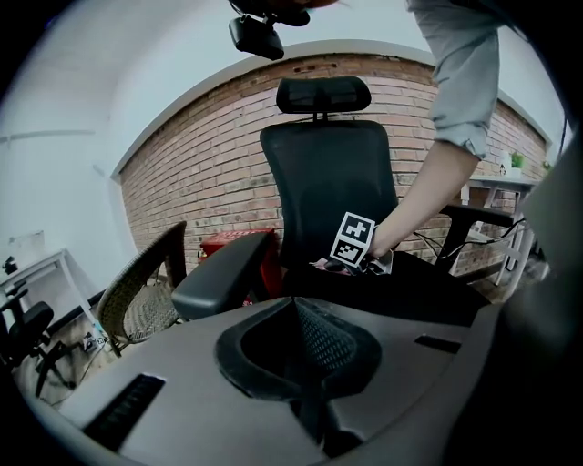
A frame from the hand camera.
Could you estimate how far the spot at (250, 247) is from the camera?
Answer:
Roughly 224mm
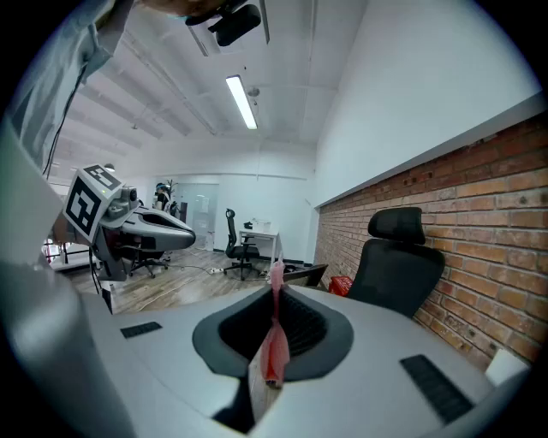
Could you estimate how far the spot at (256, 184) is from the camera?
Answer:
Roughly 3286mm
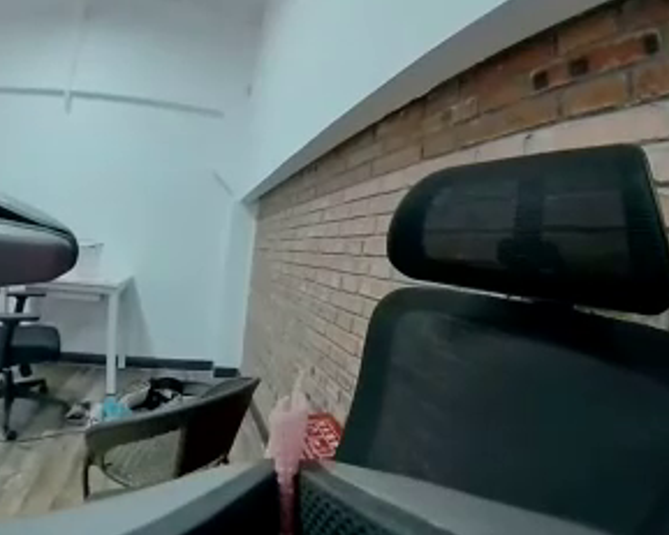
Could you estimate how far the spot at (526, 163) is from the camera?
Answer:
Roughly 424mm
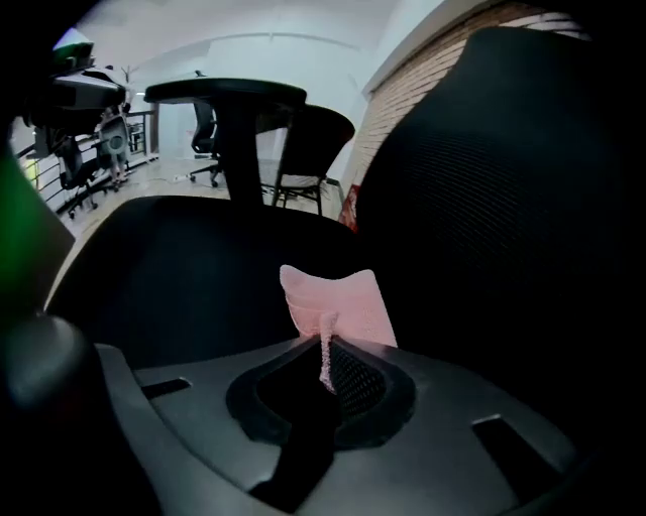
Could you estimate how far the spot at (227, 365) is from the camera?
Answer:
Roughly 55mm
